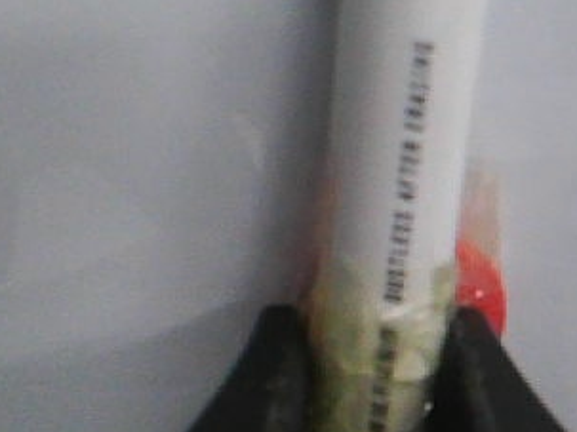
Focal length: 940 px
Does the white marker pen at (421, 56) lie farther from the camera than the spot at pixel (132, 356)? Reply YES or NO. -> NO
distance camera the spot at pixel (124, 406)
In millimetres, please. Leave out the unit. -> 128
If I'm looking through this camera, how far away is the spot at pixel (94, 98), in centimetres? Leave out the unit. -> 10.4
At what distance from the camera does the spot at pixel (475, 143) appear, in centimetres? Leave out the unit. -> 11.3
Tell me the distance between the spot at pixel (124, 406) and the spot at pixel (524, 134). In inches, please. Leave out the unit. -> 2.5
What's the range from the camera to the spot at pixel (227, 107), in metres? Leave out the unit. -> 0.108
